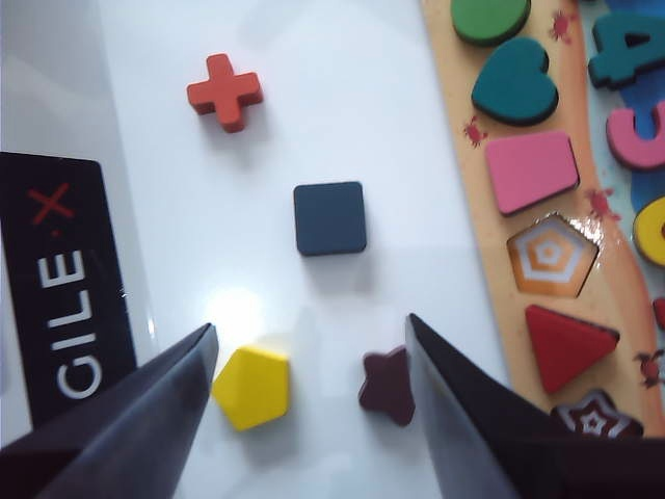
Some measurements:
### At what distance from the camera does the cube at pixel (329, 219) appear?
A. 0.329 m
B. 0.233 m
B

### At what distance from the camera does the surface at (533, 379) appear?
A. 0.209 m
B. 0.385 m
A

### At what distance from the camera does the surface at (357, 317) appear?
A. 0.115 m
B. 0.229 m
B

